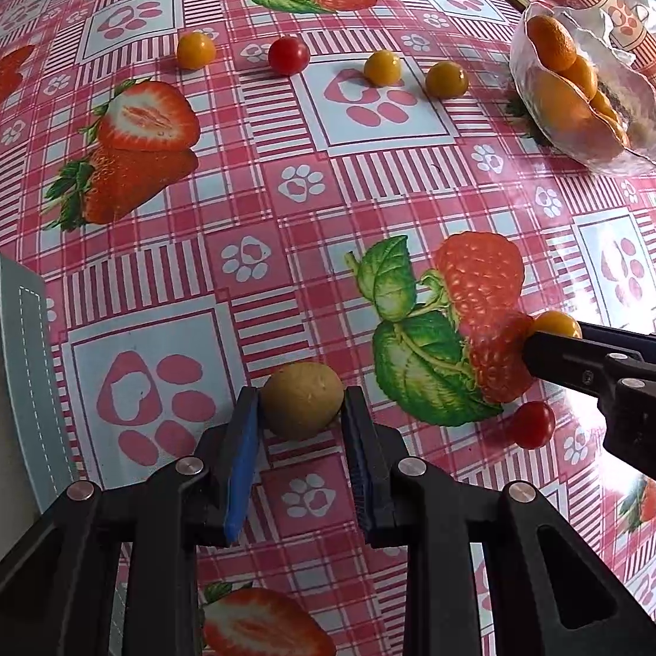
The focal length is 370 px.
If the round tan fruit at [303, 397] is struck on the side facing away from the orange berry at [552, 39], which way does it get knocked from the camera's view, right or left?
right
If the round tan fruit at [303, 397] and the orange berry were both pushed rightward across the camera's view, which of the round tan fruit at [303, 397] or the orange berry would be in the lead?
the orange berry
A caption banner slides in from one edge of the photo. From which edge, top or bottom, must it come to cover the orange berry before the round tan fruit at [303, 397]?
top
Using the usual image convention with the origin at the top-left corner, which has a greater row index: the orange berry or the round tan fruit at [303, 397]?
the round tan fruit
